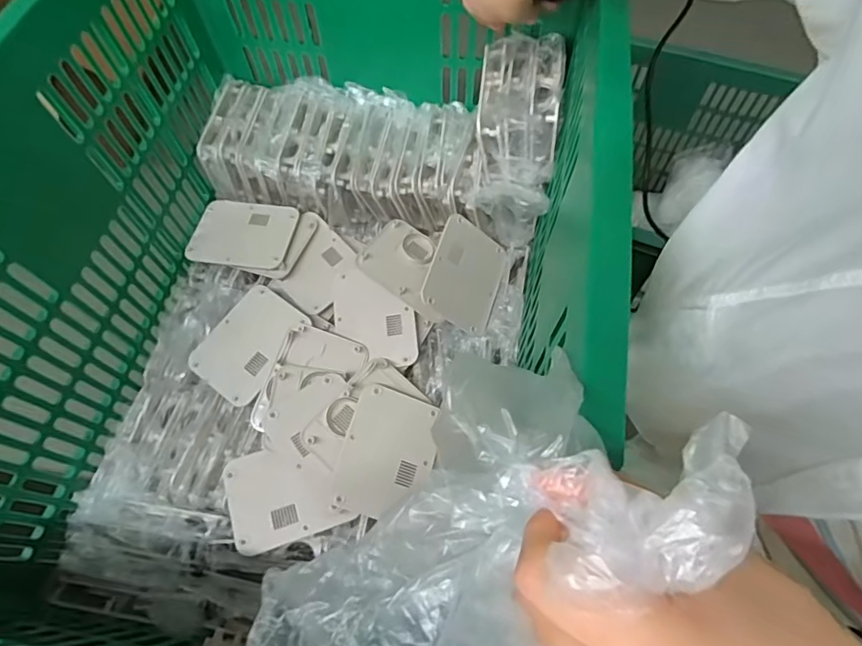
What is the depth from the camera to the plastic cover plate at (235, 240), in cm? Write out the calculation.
Opposite edges: (196, 226), (291, 242)
Actual span parallel to the image plane ≈ 12.1 cm
Span in the image = √((291 - 196)² + (242 - 226)²) = 96 px
Focal length ≈ 500 px
Distance = focal length · actual span / span in the image = 500 · 12.1 / 96 = 63.0 cm
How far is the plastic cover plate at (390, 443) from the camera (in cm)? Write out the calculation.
Opposite edges: (408, 395), (366, 516)
Actual span parallel to the image plane ≈ 13.2 cm
Span in the image = √((408 - 366)² + (516 - 395)²) = 128 px
Distance = focal length · actual span / span in the image = 500 · 13.2 / 128 = 51.6 cm
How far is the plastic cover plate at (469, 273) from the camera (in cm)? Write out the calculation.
Opposite edges: (480, 229), (447, 322)
Actual span parallel to the image plane ≈ 11.6 cm
Span in the image = √((480 - 447)² + (322 - 229)²) = 99 px
Distance = focal length · actual span / span in the image = 500 · 11.6 / 99 = 58.6 cm
